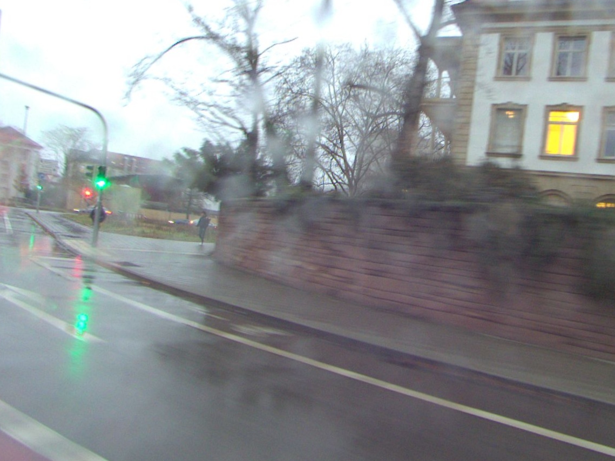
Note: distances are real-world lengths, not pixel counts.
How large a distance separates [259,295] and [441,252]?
4316 mm

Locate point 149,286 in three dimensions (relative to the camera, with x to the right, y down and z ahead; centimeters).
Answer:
(-378, 132, 1335)

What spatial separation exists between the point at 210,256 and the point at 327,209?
11.3 meters

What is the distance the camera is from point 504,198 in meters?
12.1

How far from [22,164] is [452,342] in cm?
5541

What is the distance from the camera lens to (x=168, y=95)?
23.8m

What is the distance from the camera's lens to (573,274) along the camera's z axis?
9.05 m

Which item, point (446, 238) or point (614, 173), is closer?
point (446, 238)

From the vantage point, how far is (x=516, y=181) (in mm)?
13309

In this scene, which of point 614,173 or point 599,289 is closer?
point 599,289

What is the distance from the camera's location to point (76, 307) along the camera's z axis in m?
8.83

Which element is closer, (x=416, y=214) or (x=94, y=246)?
(x=416, y=214)

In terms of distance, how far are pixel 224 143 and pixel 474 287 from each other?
13.3 metres

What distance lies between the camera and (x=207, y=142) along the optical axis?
900 inches

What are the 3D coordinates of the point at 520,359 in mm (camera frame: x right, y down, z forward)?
(3394, 1970, 8137)

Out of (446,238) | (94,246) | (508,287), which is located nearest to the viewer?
(508,287)

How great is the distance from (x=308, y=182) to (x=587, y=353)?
1018 centimetres

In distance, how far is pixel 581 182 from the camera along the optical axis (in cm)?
2805

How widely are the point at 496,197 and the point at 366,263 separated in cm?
332

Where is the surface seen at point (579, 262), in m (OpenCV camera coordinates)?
(4.77, 0.53, 8.93)

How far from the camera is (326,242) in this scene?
1375cm

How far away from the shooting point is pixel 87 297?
10111mm

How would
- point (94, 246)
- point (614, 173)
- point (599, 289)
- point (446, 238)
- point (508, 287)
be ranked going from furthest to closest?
point (614, 173) → point (94, 246) → point (446, 238) → point (508, 287) → point (599, 289)
